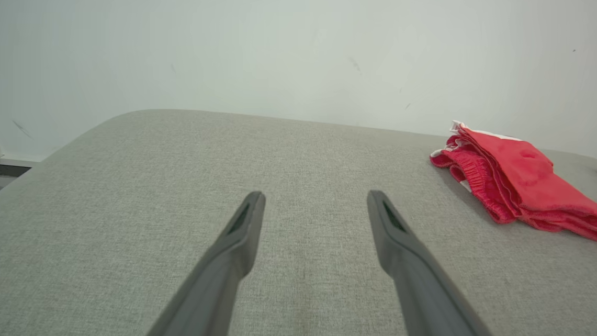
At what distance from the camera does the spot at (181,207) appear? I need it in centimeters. 23.9 centimeters.
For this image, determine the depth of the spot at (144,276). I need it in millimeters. 185 millimeters.
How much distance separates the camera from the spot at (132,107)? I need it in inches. 26.3 inches.
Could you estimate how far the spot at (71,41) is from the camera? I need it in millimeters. 583 millimeters.
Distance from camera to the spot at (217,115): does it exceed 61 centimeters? No.
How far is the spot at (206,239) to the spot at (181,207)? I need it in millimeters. 48 millimeters.
